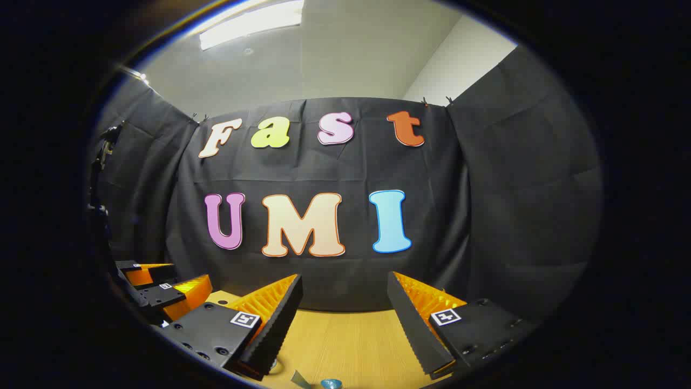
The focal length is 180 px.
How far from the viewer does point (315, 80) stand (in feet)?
5.698

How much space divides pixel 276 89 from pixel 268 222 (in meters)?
2.233

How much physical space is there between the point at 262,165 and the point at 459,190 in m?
1.008

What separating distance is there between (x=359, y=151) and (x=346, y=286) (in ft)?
2.329

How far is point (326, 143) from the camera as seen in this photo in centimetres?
84.1

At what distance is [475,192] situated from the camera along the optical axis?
695 millimetres

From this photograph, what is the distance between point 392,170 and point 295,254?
2.014 feet

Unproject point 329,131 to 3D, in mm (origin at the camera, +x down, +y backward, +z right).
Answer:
(-409, -861, -88)

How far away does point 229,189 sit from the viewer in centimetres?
72.7

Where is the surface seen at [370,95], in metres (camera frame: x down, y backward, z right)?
(-1.656, -2.023, 0.352)

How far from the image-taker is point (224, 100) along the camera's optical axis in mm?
1771

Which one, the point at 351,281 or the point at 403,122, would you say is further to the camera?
the point at 403,122

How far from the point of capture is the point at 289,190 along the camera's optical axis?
0.756 metres

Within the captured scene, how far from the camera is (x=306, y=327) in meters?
0.506

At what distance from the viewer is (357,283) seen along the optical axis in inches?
25.96

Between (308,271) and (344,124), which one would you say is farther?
(344,124)
